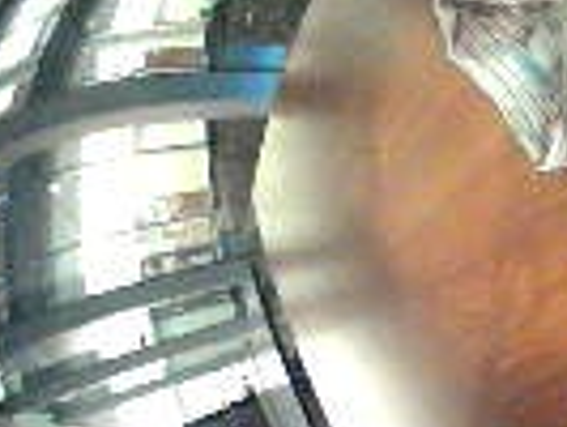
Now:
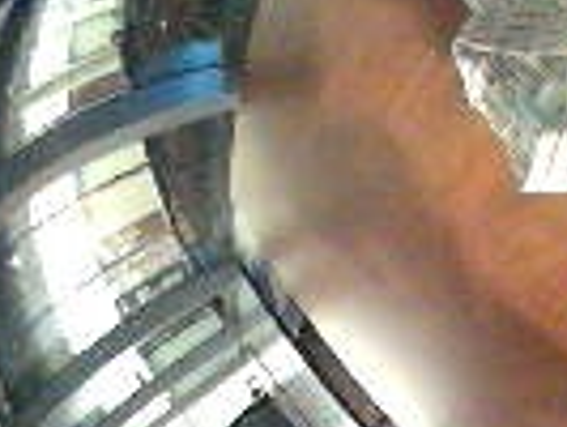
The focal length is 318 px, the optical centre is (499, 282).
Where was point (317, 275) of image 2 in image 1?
[310, 300]
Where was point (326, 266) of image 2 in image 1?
[313, 291]
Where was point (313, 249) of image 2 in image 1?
[306, 271]
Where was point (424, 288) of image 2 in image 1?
[387, 339]
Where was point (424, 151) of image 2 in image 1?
[404, 198]
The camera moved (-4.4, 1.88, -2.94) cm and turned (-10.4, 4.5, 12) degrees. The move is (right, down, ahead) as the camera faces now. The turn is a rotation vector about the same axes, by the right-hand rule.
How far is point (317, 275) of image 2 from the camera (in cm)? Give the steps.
In image 1: (310, 300)
Lens distortion: too large to triangulate
Depth ≈ 43.3 cm
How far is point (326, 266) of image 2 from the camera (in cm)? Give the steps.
In image 1: (313, 291)
Lens distortion: too large to triangulate
Depth ≈ 40.6 cm
